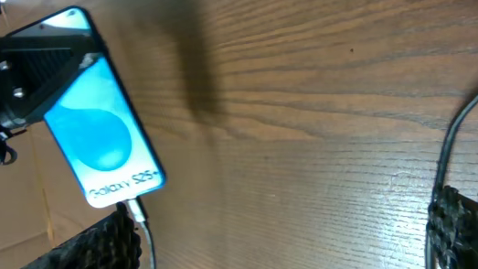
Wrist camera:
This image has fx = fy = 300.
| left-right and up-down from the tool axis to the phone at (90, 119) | 146 millimetres to the left and 28 millimetres down |
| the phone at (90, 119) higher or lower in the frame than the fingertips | higher |
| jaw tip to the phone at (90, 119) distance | 205 millimetres |
